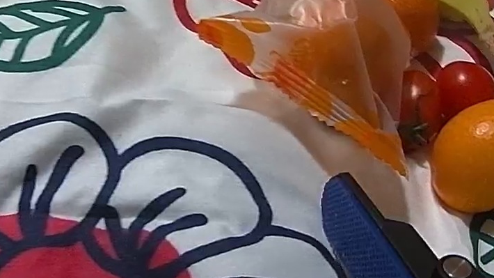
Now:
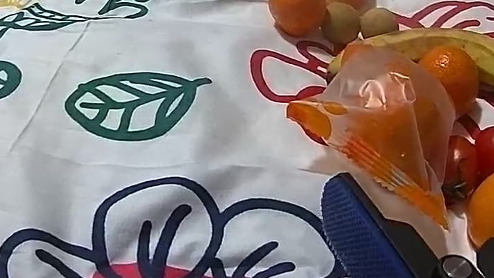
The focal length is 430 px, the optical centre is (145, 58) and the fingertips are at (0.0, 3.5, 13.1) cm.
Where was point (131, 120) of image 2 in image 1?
[26, 50]
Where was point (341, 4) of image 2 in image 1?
out of view
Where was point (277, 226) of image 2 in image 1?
[186, 170]
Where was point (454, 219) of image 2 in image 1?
[415, 168]
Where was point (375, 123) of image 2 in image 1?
[306, 44]
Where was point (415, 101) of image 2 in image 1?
[358, 20]
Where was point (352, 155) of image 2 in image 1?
[281, 83]
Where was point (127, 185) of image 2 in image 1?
[13, 123]
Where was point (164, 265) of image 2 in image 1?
[47, 215]
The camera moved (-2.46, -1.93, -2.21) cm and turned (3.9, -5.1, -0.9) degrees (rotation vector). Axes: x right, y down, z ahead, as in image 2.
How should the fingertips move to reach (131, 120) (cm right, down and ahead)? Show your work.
Same point in image 1: (26, 50)
Lens distortion: small
With the camera's turn undone = (26, 50) rotated by (-3.9, 5.1, 0.9) degrees = (66, 78)
Parallax in x = 66 − 131 = -65 px
Pixels from centre = 66 − 145 = -79 px
Depth = (focal length × move right − pixels from centre × move ahead) ÷ parallax = (430 × (-2.46) − (-79) × (-2.21)) ÷ (-65) = (-1057.8 − 174.59) ÷ (-65) = -1232.39 ÷ (-65) = 19.0 cm
Right of the camera = (x − centre x) × depth ÷ focal length = (131 − 145) × 19.0 ÷ 430 = -0.6 cm
Down from the camera = (y − centre y) × depth ÷ focal length = (120 − 58) × 19.0 ÷ 430 = 2.7 cm
From the fingertips = (right, down, depth) − fingertips = (-0.6, 2.7, 19.0) − (0.0, 3.5, 13.1) = (-0.6, -0.8, 5.9) cm
Between the fingers? no
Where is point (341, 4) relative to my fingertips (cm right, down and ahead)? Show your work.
Same point in image 1: out of view, so can't triangulate
Estimated depth ≈ 26.4 cm
Right of the camera ≈ 13.1 cm
Down from the camera ≈ -3.6 cm
From the fingertips = (right, down, depth) − fingertips = (13.1, -3.6, 26.4) − (0.0, 3.5, 13.1) = (13.1, -7.1, 13.3) cm
Between the fingers? no
